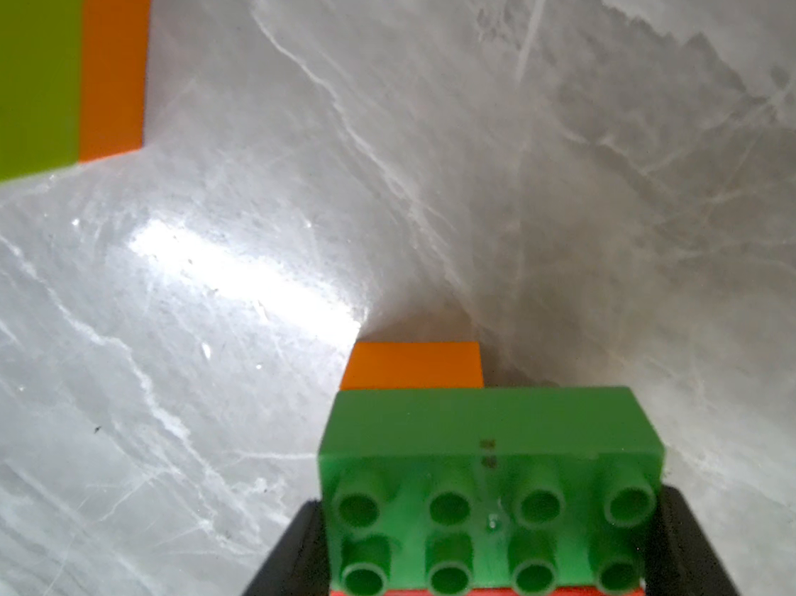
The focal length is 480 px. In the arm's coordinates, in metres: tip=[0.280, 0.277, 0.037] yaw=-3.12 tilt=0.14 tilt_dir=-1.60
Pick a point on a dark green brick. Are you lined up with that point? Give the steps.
Dark green brick: pixel (477, 437)
Spot straight below the gripper: (451, 528)
Gap right in the image ≈ 0.004 m
Gap up in the image ≈ 0.020 m
Image right, in the arm's axes = (cos(yaw), sin(yaw)) = (cos(-3.12), sin(-3.12)) = (-1.000, -0.022)
Image up, in the arm's axes = (-sin(yaw), cos(yaw)) = (0.022, -1.000)
Move = gap right · image right + gap up · image up = 0.004 · (-1.000, -0.022) + 0.020 · (0.022, -1.000) = (-0.004, -0.020) m
Goal = tip + move = (0.280, 0.277) + (-0.004, -0.020) = (0.276, 0.257) m
Distance to move = √((-0.004)² + (-0.020)²) = 0.02040 m
Lined up (within 0.02 m)? 0.02040 ≥ 0.02, so no
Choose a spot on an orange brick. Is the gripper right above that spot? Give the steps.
Orange brick: pixel (411, 365)
Spot straight below the gripper: (451, 528)
Gap right in the image ≈ -0.010 m
Gap up in the image ≈ 0.019 m
Image right, in the arm's axes = (cos(yaw), sin(yaw)) = (cos(-3.12), sin(-3.12)) = (-1.000, -0.022)
Image up, in the arm's axes = (-sin(yaw), cos(yaw)) = (0.022, -1.000)
Move = gap right · image right + gap up · image up = -0.010 · (-1.000, -0.022) + 0.019 · (0.022, -1.000) = (0.010, -0.019) m
Goal = tip + move = (0.280, 0.277) + (0.010, -0.019) = (0.290, 0.258) m
Distance to move = √(0.010² + (-0.019)²) = 0.021 m
Lined up (within 0.02 m)? 0.021 ≥ 0.02, so no
